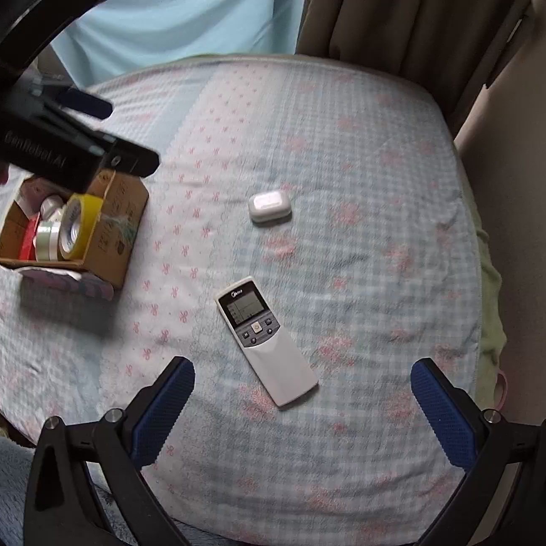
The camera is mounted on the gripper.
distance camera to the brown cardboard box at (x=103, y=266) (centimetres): 25
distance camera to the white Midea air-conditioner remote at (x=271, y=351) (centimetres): 29
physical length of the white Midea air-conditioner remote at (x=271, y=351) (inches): 6
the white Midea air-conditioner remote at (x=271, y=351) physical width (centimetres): 6
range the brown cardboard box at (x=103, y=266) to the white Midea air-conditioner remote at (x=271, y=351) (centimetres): 23
